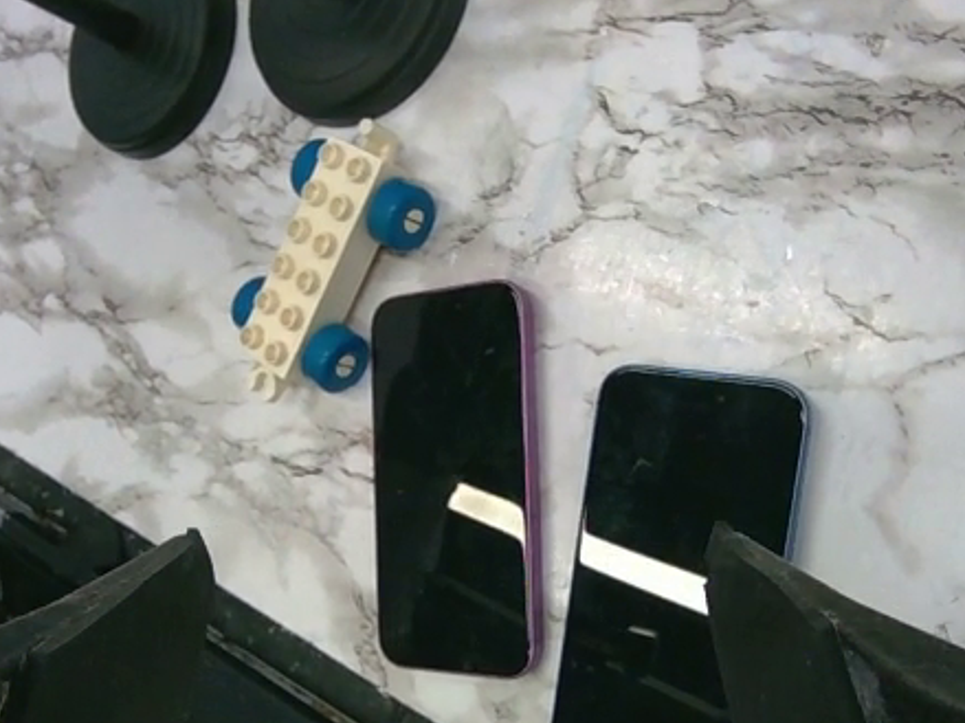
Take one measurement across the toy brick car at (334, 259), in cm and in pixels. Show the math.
Actual size ≈ 11.8 cm
Edge pixels: (274, 399), (389, 133)
Apparent size = sqrt((389 - 274)^2 + (399 - 133)^2) = 290 px
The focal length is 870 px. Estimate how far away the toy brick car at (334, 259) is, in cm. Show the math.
Distance from the camera = focal length * actual size / apparent size = 870 * 11.8 / 290 = 35.4 cm
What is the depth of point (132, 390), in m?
0.439
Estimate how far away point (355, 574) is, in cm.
36.1
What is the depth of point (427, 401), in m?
0.334
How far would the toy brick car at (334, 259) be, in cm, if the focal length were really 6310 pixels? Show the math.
Distance from the camera = focal length * actual size / apparent size = 6310 * 11.8 / 290 = 256.8 cm
